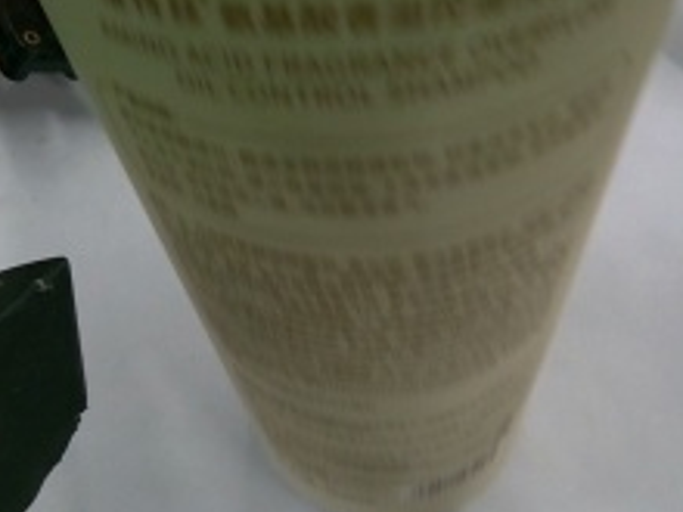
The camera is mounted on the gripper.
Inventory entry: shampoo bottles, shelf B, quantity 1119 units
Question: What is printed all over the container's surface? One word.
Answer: Text

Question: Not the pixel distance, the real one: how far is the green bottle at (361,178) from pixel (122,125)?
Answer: approx. 29 millimetres

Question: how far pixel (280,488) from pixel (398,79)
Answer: approx. 156 millimetres

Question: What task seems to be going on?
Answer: Picking up a bottle

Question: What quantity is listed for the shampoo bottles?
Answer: 1119 units

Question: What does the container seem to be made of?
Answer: Plastic

